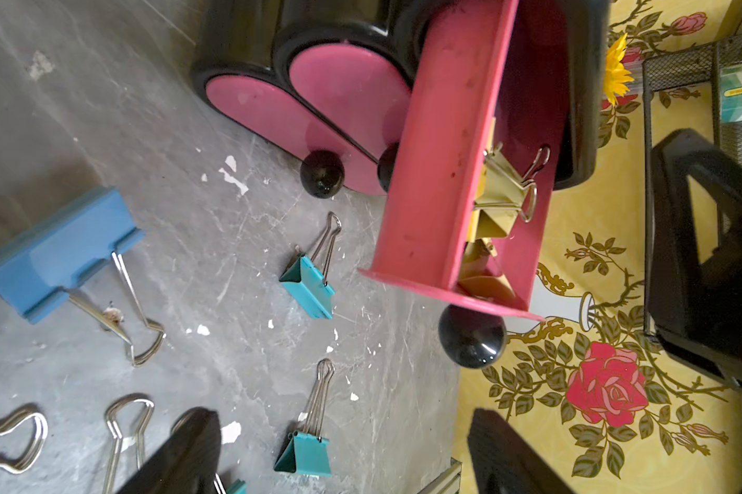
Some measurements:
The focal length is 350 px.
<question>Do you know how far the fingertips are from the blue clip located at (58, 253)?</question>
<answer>Approx. 4.8 in.</answer>
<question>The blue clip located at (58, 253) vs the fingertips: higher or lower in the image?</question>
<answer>Higher.</answer>
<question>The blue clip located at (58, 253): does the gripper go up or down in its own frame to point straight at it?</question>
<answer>Up.</answer>
